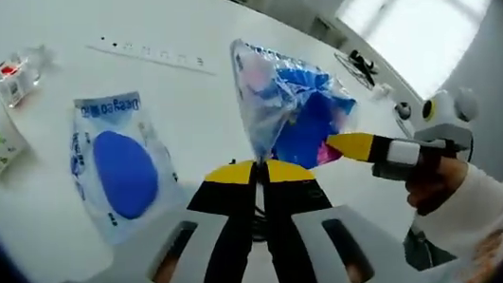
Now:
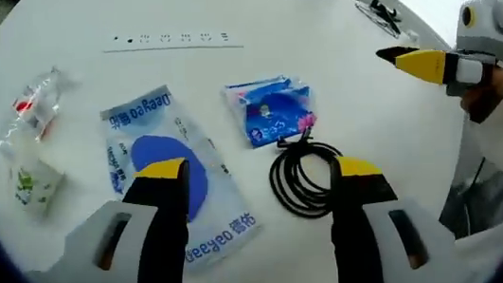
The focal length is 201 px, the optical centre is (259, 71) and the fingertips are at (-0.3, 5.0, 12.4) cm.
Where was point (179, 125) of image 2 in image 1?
[141, 130]
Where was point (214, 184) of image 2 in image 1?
[163, 190]
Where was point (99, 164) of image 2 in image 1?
[62, 146]
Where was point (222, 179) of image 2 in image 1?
[171, 186]
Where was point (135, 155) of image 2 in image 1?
[97, 146]
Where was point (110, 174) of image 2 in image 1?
[71, 157]
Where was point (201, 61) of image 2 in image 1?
[173, 79]
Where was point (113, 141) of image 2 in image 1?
[80, 128]
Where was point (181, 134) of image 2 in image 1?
[142, 138]
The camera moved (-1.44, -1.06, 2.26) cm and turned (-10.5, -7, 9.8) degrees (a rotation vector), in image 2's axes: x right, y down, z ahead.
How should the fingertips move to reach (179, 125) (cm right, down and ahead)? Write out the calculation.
In image 1: (141, 130)
Lens distortion: too large to triangulate
Estimated depth ≈ 23.5 cm
Right of the camera ≈ -10.2 cm
Down from the camera ≈ 6.9 cm
From the fingertips = (right, down, depth) − fingertips = (-10.2, 6.9, 23.5) − (-0.3, 5.0, 12.4) = (-9.9, 1.9, 11.1) cm
Would closing now pinch that exact spot? no
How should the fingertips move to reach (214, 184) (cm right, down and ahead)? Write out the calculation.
In image 1: (163, 190)
Lens distortion: too large to triangulate
Estimated depth ≈ 19.8 cm
Right of the camera ≈ -5.1 cm
Down from the camera ≈ 12.8 cm
From the fingertips = (right, down, depth) − fingertips = (-5.1, 12.8, 19.8) − (-0.3, 5.0, 12.4) = (-4.8, 7.8, 7.4) cm
Would closing now pinch that exact spot? no
